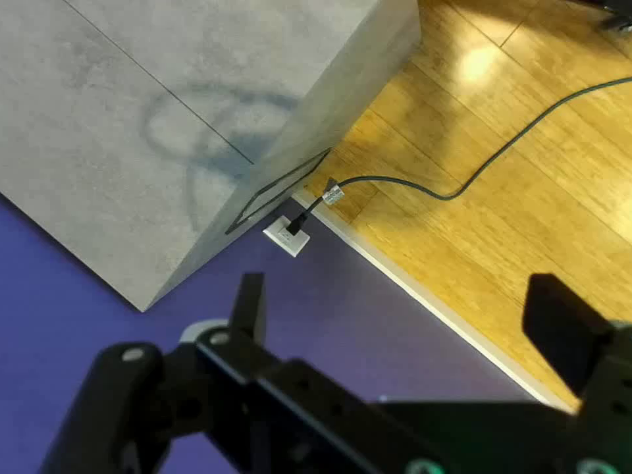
The range from the camera to point (89, 421) is 8.7 centimetres.
The distance between the camera and point (507, 142) comes out to 109.3 centimetres.
The estimated depth of point (305, 191) from the camera is 118.4 centimetres.
Between point (89, 421) and point (322, 367), the distance is 62.7 centimetres.
Of point (542, 116) and point (299, 436), the one farther from the camera is point (542, 116).
The camera sees point (322, 367) at a depth of 69.3 centimetres.
Point (345, 178) sits 119.4 centimetres from the camera.
